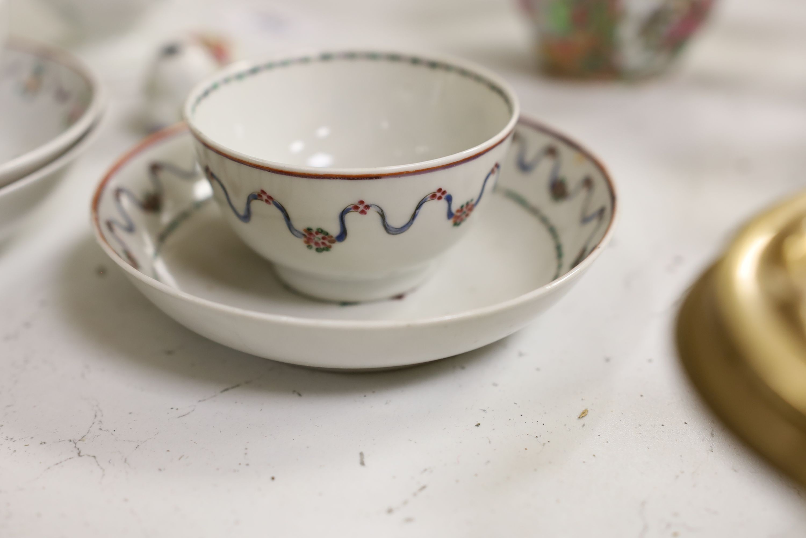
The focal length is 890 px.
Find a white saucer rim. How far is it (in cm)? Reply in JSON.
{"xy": [343, 322], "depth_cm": 21.3}
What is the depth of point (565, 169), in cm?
29.5
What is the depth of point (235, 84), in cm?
28.7
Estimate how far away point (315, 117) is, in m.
0.314
